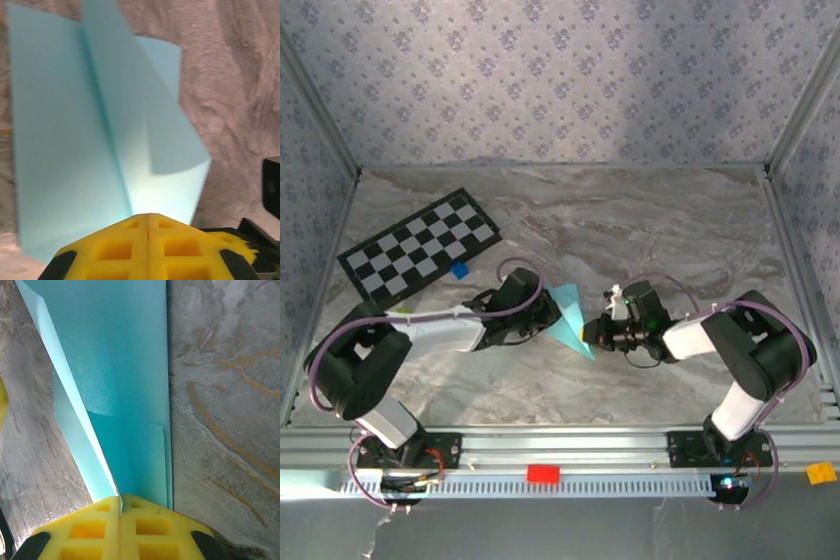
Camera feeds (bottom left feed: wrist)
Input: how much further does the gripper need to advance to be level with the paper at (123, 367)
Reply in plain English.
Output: In the gripper's forward direction, the gap from the tips to the paper at (123, 367) measures 0.6 in.
